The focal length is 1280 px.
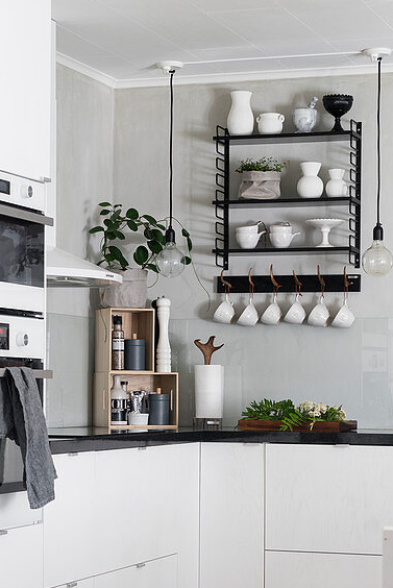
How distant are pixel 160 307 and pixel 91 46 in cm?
119

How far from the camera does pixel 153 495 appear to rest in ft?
15.2

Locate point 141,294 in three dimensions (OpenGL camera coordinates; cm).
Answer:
(-25, 0, -587)

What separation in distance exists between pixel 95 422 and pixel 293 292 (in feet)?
3.53

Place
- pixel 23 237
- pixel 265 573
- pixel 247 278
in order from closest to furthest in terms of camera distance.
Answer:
pixel 23 237
pixel 265 573
pixel 247 278

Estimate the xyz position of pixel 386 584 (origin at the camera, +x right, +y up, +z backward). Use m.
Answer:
(0.33, -0.50, -2.17)

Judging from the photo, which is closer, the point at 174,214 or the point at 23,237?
the point at 23,237

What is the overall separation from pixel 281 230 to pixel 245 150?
0.47 m

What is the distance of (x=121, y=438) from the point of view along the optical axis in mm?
4313

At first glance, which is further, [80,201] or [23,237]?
[80,201]

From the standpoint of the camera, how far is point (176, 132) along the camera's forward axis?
6.07 meters

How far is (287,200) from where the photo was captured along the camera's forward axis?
226 inches

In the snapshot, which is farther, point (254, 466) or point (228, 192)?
point (228, 192)

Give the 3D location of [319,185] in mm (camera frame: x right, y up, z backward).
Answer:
(542, 477, -5720)

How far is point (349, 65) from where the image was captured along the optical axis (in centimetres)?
581

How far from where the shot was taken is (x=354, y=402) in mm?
5702

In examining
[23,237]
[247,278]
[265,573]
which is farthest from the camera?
[247,278]

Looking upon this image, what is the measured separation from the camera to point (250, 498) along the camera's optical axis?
5031 mm

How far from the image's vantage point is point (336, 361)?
18.9 ft

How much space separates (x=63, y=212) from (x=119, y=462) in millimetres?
1585

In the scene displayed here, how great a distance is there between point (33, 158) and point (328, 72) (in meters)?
2.35

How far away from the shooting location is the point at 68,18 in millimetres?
5089

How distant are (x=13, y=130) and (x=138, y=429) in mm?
2011
